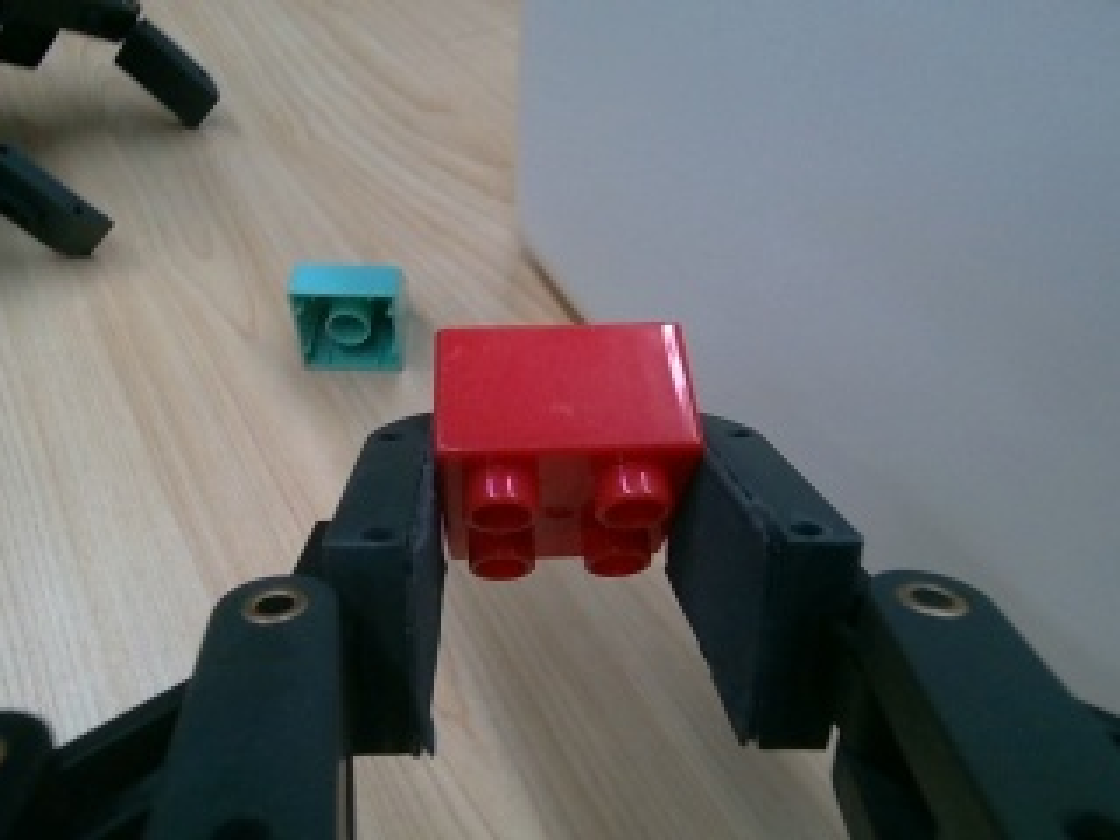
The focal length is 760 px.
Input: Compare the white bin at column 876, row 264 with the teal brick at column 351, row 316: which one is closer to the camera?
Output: white bin
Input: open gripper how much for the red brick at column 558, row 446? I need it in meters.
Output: 0.031
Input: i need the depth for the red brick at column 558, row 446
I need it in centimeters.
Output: 8.9
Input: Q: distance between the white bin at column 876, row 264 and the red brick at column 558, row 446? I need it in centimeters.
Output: 7.8
